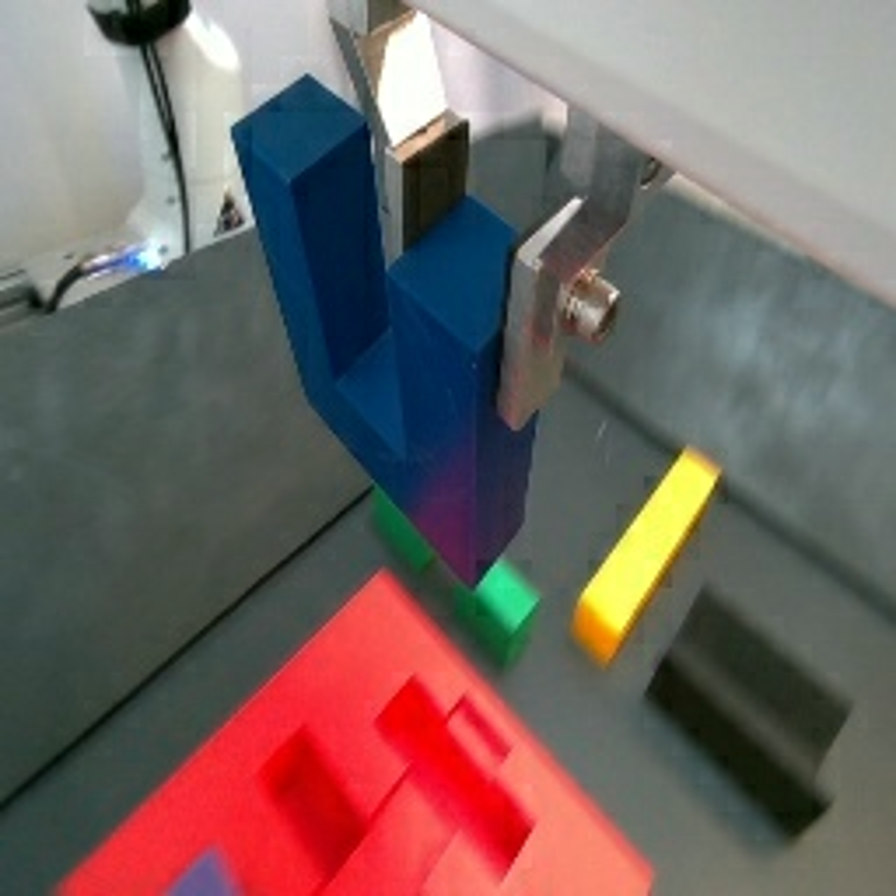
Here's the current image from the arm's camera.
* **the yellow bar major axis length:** 20.8 cm
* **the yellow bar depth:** 46.7 cm
